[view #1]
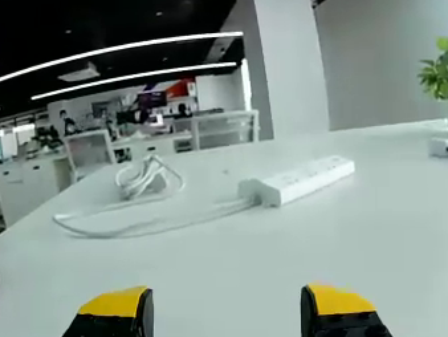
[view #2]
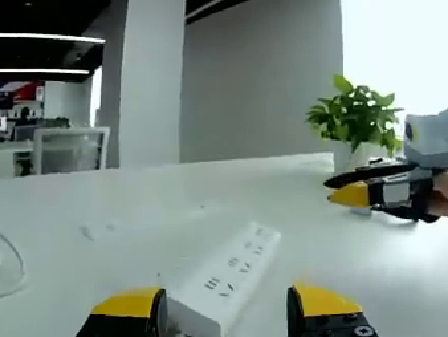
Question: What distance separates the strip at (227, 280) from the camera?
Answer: That's 0.23 m.

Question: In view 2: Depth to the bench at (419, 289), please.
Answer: 0.23 m.

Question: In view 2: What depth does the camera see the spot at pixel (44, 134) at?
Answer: Roughly 1.25 m from the viewpoint.

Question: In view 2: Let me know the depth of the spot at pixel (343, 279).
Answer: The camera is 0.27 m from the spot at pixel (343, 279).

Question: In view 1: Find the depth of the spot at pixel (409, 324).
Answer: I'd estimate 0.13 m.

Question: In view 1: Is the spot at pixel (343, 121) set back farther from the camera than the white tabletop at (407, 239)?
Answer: Yes.

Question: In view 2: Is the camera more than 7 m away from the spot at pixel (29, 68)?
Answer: No.

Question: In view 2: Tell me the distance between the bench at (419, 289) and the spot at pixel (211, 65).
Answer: I'd say 3.44 m.

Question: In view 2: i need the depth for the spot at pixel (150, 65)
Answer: The depth is 2.71 m.

